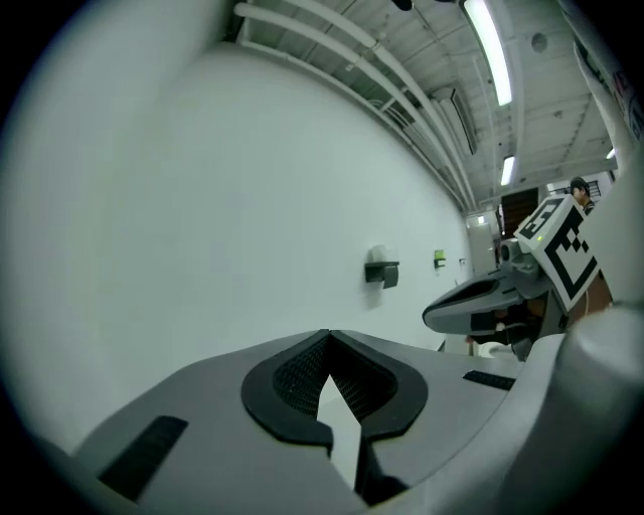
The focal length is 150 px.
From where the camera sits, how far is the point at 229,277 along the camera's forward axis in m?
0.423

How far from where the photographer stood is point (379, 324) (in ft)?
2.572

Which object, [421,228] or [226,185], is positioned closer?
[226,185]

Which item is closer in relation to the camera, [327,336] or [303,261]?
[327,336]

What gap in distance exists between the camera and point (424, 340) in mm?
1118

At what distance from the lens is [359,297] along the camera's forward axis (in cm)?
71.9

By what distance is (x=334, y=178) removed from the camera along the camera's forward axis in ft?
2.370

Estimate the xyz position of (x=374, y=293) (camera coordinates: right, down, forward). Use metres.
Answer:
(0.261, 0.202, 0.787)

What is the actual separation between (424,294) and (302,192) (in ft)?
4.108

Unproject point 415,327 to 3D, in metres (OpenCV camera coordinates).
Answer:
(0.692, 0.560, 1.027)

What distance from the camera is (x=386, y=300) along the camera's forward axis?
2.762ft

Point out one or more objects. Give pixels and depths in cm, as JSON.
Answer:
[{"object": "holder", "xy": [382, 271], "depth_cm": 70.5}]

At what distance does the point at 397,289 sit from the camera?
0.924m

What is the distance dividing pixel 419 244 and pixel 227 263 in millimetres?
1363

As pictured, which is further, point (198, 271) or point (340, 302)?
point (340, 302)

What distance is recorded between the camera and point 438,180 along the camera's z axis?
2.231 meters

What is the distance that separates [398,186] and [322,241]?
959 mm

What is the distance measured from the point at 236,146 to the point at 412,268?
1278mm
